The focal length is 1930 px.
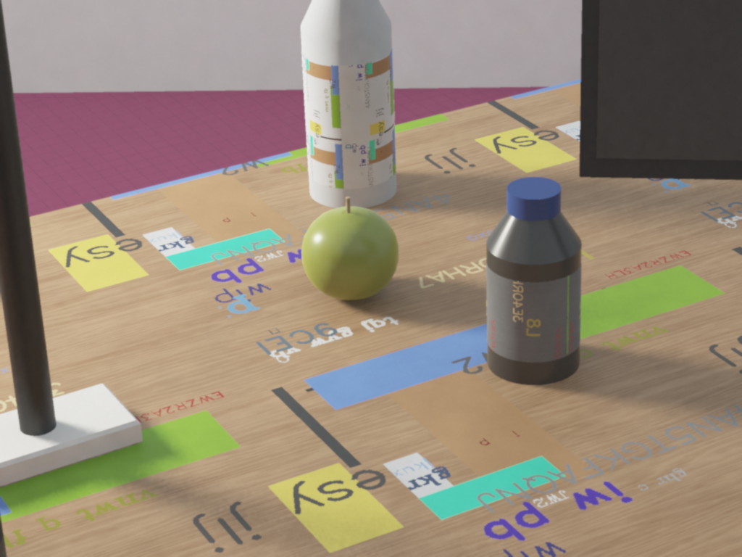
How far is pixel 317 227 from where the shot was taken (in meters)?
1.178

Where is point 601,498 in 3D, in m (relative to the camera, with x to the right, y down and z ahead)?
(0.118, 0.113, 0.996)

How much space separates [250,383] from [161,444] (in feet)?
0.255

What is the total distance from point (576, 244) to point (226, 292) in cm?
24.7

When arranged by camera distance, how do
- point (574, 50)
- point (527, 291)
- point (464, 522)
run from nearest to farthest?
point (464, 522) < point (527, 291) < point (574, 50)

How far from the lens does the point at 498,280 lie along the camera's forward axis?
3.539 feet

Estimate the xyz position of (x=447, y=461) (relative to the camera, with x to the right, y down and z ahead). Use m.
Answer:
(0.041, 0.098, 1.032)

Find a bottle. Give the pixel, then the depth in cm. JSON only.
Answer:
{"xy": [533, 287], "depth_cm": 107.0}

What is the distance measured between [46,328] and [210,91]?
96.93 inches

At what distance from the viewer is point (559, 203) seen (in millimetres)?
1069

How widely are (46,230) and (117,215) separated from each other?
1.95 inches

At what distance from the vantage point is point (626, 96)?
1.008m

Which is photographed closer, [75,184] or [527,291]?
[527,291]

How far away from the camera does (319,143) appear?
1302 millimetres

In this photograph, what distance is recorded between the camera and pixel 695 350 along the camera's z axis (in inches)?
44.38

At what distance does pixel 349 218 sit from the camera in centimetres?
117.4

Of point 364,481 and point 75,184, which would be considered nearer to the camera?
point 364,481

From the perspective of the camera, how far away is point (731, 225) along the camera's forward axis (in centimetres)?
127.1
